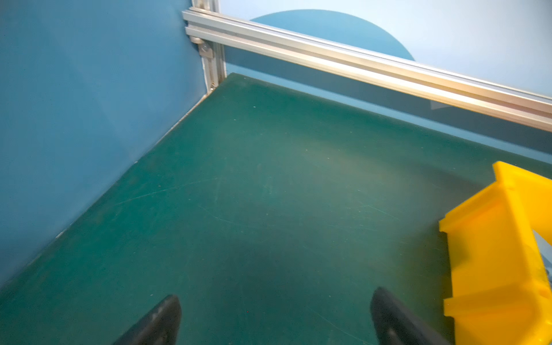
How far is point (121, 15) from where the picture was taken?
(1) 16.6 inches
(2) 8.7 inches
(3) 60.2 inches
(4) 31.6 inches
(2)
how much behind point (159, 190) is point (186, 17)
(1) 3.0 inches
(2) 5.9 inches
(1)
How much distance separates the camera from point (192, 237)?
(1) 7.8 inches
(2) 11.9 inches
(1)
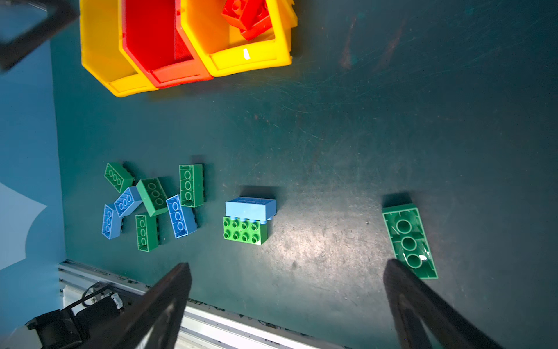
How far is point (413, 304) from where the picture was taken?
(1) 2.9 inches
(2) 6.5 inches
(1)
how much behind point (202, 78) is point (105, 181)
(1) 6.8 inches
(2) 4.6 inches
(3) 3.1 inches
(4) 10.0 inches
(1)
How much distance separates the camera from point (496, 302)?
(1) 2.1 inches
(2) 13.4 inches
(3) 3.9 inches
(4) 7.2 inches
(4)
